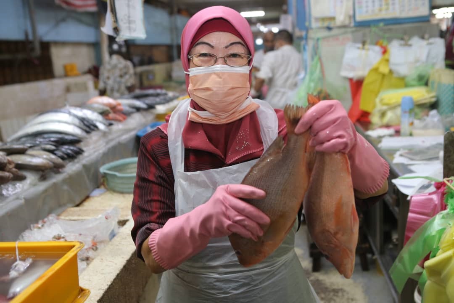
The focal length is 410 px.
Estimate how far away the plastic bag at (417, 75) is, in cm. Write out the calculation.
Edges: (406, 86), (432, 65)
True size ≈ 36.9 cm
Size in pixels = √((432 - 406)² + (86 - 65)²) = 33 px
Distance = focal length · true size / size in pixels = 410 · 36.9 / 33 = 458.5 cm
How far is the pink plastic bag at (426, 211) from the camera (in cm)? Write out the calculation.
Edges: (442, 181), (403, 244)
True size ≈ 37.0 cm
Size in pixels = √((442 - 403)² + (244 - 181)²) = 74 px
Distance = focal length · true size / size in pixels = 410 · 37.0 / 74 = 205.0 cm
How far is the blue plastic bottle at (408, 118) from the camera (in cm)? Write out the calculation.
Edges: (407, 95), (406, 135)
True size ≈ 37.9 cm
Size in pixels = √((407 - 406)² + (135 - 95)²) = 40 px
Distance = focal length · true size / size in pixels = 410 · 37.9 / 40 = 388.5 cm
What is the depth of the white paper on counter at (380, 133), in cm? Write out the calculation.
Edges: (366, 133), (395, 130)
True size ≈ 28.8 cm
Size in pixels = √((395 - 366)² + (133 - 130)²) = 29 px
Distance = focal length · true size / size in pixels = 410 · 28.8 / 29 = 407.2 cm
